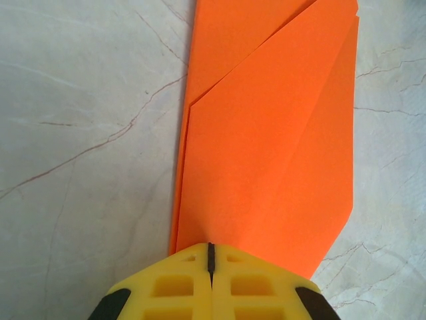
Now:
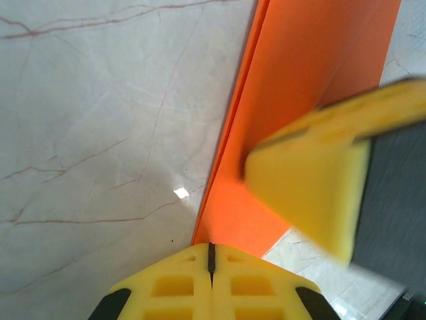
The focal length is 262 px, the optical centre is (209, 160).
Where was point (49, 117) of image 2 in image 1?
out of view
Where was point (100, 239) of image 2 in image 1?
out of view
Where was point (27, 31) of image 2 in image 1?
out of view
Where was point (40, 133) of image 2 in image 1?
out of view
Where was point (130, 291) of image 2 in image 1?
on the gripper
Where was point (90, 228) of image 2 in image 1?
out of view
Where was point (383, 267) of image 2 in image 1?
out of view
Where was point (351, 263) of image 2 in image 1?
out of view
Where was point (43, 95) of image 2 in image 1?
out of view
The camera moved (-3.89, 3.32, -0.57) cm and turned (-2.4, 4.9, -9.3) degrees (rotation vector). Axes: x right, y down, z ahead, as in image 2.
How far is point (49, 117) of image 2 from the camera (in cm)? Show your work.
Match in image 1: out of view, so can't triangulate
Depth ≈ 5.6 cm
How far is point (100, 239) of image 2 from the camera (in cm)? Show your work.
Match in image 1: out of view, so can't triangulate
Depth ≈ 7.0 cm
